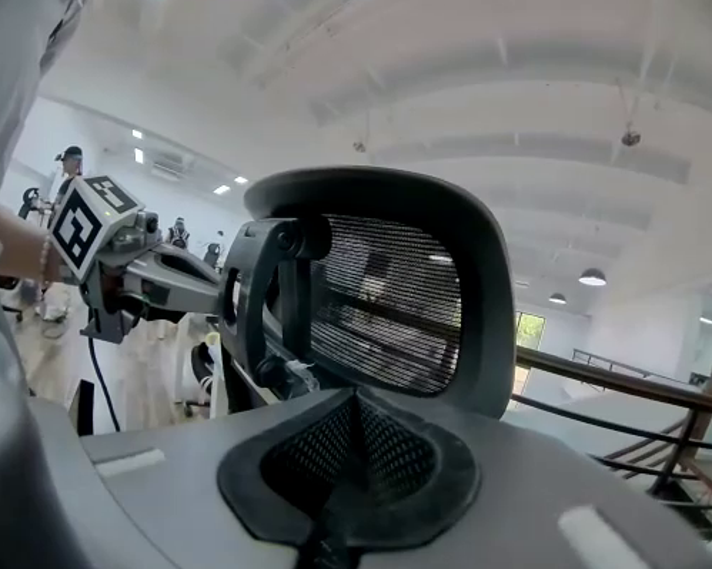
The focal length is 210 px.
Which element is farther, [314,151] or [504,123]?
[314,151]

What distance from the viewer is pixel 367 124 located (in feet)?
9.119

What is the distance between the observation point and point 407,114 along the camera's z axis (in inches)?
97.73

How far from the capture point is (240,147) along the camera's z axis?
3483mm

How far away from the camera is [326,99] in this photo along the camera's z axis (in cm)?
246.1

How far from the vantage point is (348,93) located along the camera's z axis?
2.337 metres

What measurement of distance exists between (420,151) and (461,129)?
74.1cm

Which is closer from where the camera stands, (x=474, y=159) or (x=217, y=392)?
(x=217, y=392)

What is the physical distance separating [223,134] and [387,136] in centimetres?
302.3

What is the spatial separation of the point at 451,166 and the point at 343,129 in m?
1.824

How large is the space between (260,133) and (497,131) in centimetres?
374.7

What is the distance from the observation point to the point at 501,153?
2520mm

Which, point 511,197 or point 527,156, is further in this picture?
point 511,197

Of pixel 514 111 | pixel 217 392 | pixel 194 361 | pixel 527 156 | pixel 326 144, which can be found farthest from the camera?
pixel 326 144

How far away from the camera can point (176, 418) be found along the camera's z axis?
96.8 cm

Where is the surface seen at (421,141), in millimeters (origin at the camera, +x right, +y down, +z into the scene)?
(995, -2163, 2848)

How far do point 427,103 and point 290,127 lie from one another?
2154mm

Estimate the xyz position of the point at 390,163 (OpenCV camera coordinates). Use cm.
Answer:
(58.9, -208.1, 339.1)

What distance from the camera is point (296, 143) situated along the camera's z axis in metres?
3.304

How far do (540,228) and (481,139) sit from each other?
7.518 ft

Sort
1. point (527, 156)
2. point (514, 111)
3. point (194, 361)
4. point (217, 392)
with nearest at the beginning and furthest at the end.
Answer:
point (217, 392)
point (194, 361)
point (514, 111)
point (527, 156)

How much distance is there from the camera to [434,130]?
2.605 metres

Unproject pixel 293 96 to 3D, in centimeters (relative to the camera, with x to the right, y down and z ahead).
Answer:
(-89.4, -271.3, 245.0)
